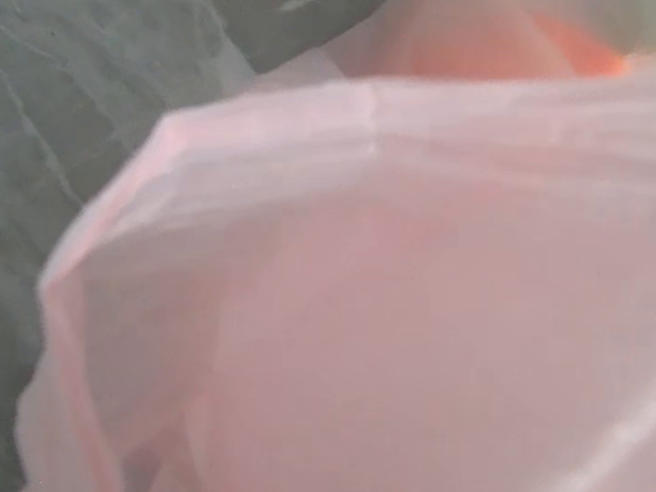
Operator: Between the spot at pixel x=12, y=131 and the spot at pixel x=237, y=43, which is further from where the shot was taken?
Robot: The spot at pixel x=237, y=43
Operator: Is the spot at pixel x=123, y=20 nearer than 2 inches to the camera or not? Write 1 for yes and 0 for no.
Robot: 0
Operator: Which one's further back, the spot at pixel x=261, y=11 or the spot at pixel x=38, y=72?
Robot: The spot at pixel x=261, y=11
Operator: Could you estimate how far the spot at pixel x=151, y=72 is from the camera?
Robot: Around 5.3 inches
